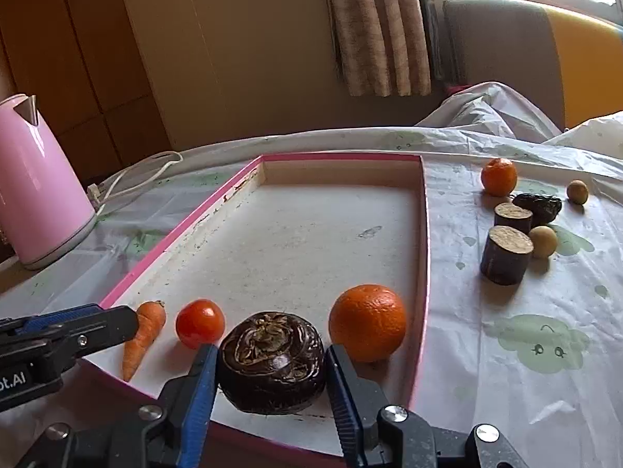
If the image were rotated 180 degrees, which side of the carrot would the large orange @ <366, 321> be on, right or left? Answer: Left.
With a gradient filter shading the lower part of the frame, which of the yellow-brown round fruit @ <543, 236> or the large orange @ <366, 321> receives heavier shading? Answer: The large orange.
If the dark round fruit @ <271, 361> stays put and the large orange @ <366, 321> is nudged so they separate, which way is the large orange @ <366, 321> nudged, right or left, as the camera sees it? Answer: Right.
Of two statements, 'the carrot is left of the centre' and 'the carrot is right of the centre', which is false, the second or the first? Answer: The second.
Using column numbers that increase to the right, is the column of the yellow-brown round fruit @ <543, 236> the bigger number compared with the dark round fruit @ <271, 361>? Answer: Yes.
